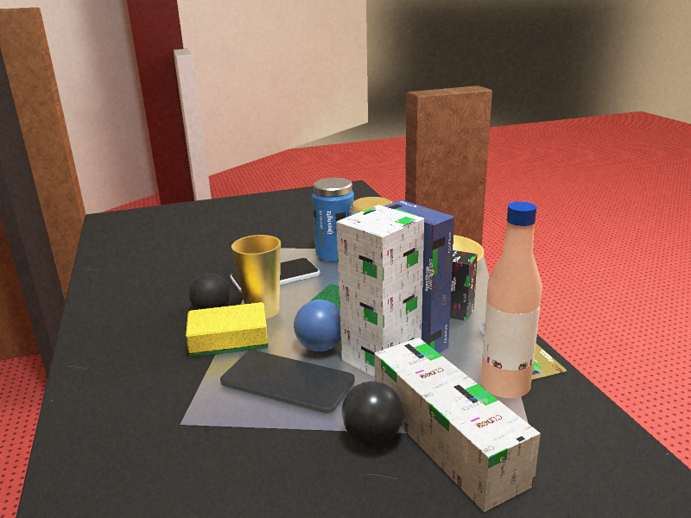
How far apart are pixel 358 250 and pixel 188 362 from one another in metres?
0.288

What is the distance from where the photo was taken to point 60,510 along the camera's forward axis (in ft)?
1.956

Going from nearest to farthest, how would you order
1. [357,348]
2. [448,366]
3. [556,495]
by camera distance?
[556,495] → [448,366] → [357,348]

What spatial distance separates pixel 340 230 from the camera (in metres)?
0.729

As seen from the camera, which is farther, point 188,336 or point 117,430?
point 188,336

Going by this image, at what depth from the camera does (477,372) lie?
0.778 metres

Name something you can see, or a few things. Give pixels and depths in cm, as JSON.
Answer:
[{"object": "jar", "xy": [328, 211], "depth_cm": 104.6}, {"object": "phone", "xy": [288, 381], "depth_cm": 76.0}, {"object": "box", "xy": [379, 282], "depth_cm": 71.0}]

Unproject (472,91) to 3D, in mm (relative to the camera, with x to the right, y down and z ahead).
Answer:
(436, -576, 2104)

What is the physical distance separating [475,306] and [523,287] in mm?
265

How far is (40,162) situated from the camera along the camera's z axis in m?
2.233

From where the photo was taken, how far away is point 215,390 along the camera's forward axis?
761 millimetres

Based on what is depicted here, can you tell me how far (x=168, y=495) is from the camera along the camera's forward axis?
1.998ft

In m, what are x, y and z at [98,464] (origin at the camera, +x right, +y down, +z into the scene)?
(-0.263, 0.218, 0.653)

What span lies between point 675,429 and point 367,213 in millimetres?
1731

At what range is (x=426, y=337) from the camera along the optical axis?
2.623ft

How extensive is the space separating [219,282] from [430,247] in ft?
1.121

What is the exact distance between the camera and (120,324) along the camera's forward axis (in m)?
0.918
